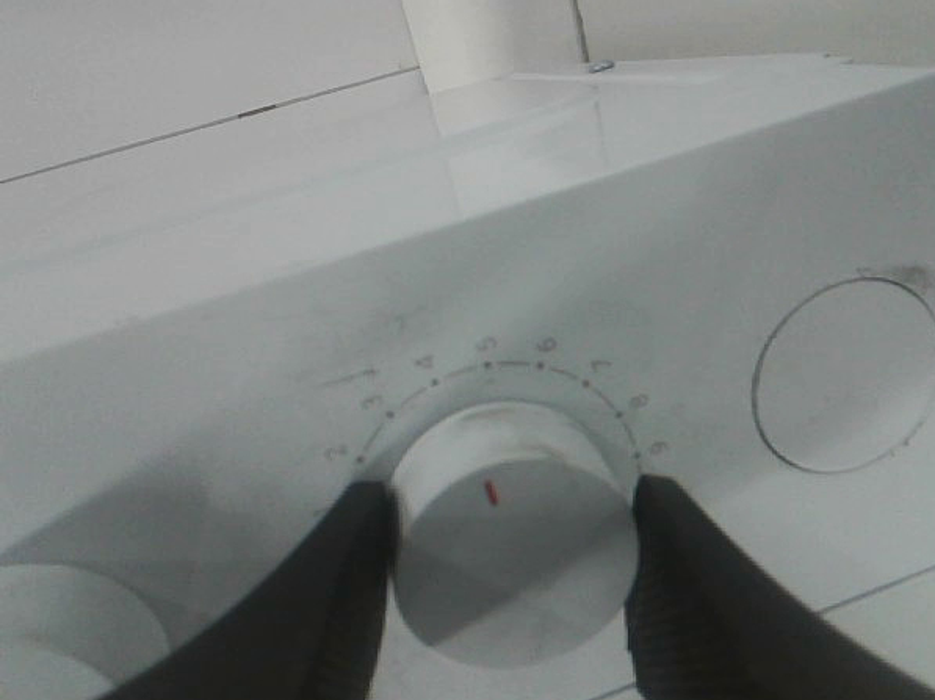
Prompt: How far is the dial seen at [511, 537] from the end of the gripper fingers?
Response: ~1.2 centimeters

